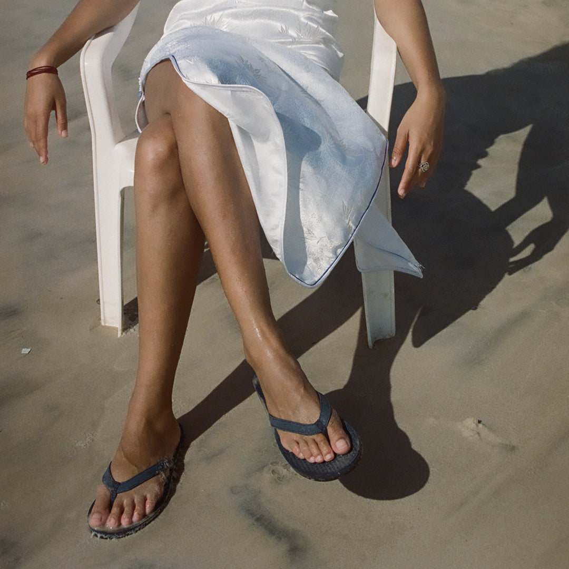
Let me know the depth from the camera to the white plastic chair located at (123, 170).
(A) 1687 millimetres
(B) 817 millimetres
A

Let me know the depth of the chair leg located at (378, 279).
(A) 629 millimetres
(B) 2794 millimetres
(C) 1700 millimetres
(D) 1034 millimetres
C

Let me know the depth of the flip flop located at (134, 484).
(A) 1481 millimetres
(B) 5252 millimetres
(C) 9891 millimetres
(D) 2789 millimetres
A

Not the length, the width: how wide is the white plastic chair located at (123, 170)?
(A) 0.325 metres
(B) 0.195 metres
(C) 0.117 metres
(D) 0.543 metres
D

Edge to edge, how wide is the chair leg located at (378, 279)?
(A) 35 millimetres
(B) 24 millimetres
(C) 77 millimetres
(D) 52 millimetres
D

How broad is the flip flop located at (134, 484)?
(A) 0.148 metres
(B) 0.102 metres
B

